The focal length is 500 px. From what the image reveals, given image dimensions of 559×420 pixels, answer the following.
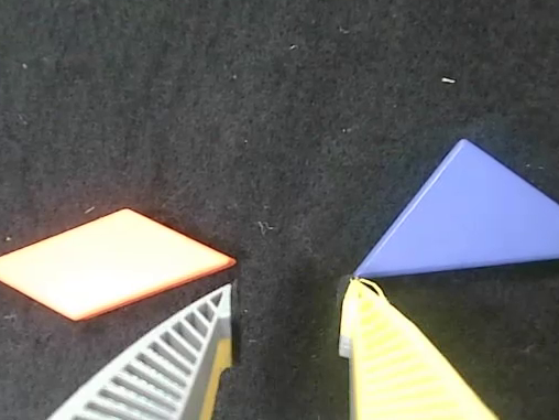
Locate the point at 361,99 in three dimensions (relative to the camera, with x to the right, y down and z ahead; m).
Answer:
(0.024, -0.033, 0.152)

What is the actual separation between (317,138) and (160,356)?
0.080 metres

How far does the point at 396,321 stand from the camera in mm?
115

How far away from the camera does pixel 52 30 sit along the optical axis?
17.1 centimetres

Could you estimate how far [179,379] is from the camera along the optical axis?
98mm

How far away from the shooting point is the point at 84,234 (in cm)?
15.5

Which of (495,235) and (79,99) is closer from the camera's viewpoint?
(495,235)

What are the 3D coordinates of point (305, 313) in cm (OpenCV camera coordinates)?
(0.8, 3.1, 14.7)

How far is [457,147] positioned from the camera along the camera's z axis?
0.139 metres

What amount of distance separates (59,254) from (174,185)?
0.042 m

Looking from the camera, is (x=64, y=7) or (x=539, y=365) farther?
(x=64, y=7)

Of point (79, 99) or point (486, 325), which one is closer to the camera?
point (486, 325)

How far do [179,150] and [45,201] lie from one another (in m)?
0.048

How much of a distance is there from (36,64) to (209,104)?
2.51 inches

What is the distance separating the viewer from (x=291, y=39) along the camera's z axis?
0.515ft

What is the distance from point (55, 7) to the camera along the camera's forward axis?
17.2 centimetres

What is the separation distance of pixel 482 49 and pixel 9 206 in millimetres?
156

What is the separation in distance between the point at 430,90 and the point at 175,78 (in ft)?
0.259

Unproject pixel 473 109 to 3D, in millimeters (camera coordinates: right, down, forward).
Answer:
(56, -29, 147)

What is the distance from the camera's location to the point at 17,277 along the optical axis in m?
0.156

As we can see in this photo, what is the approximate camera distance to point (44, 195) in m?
0.163
